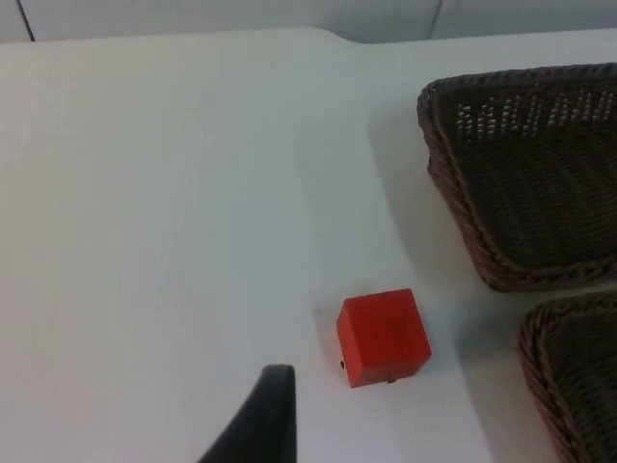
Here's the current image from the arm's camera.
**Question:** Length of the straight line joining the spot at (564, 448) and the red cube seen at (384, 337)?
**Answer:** 0.124m

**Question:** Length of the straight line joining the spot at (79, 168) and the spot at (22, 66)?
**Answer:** 0.127m

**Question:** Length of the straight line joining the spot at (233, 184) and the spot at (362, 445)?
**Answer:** 0.231m

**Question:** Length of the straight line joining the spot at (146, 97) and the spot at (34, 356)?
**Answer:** 0.245m

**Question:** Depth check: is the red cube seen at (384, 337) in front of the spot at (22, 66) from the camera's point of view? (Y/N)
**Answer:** Y

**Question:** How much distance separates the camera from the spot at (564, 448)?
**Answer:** 0.356m

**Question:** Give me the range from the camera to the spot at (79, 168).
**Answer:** 0.487m

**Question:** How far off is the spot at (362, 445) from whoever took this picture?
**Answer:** 0.403m

